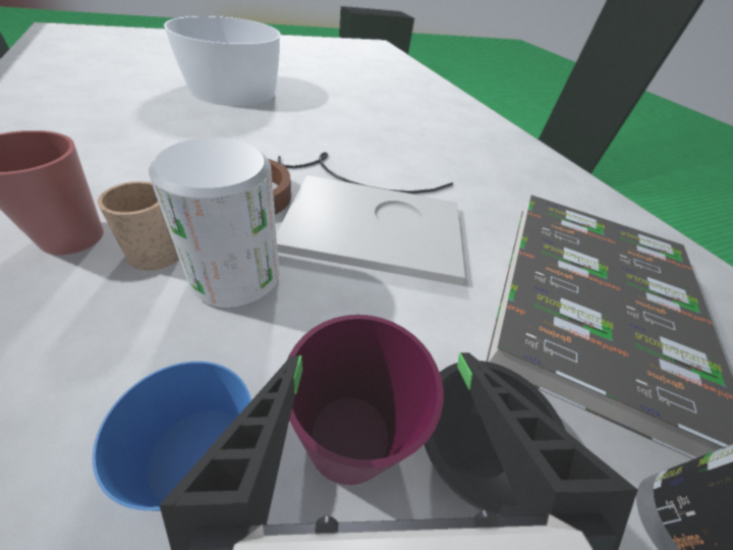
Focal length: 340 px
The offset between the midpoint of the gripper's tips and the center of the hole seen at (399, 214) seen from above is 23.8 centimetres.
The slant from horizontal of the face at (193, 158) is 0 degrees.
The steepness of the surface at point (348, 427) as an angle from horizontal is 0 degrees.
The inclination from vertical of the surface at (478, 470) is 89 degrees.
